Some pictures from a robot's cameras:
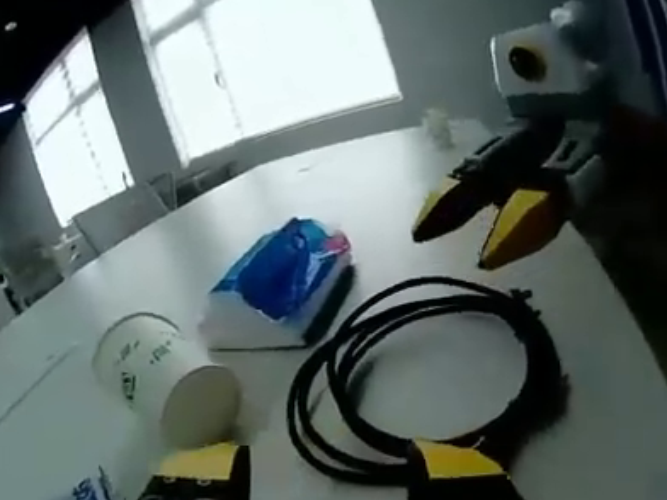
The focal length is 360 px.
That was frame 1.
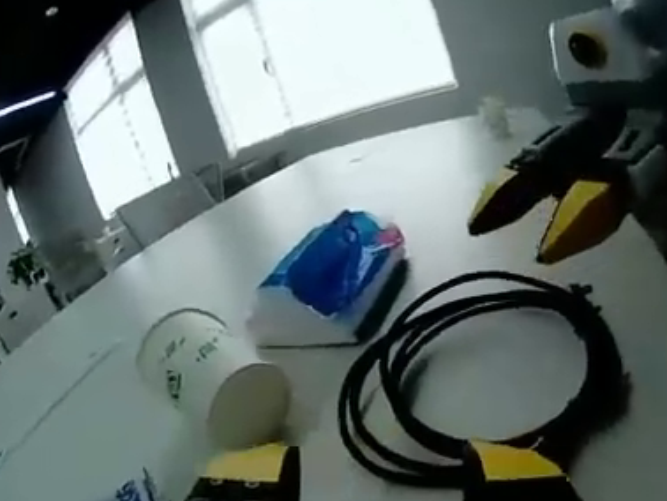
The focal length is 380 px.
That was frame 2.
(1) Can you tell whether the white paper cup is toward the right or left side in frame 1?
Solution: Left.
